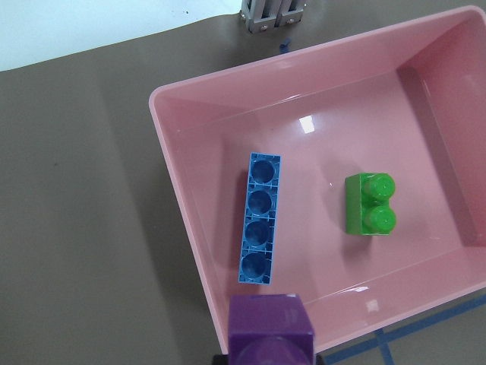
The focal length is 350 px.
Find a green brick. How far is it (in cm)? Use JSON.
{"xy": [370, 216], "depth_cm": 34.9}
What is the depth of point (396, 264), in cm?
39.7
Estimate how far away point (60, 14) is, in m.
0.51
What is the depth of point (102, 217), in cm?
37.4
